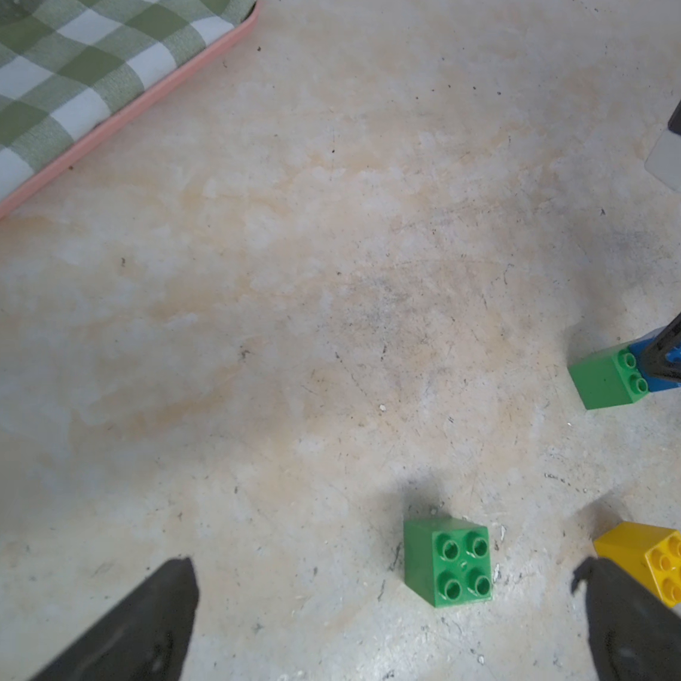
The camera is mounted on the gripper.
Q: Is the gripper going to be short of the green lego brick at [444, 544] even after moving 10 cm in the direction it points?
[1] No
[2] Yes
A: [1]
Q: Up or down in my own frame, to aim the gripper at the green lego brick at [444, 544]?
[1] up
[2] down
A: [2]
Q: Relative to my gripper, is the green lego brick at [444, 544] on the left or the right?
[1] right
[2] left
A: [1]
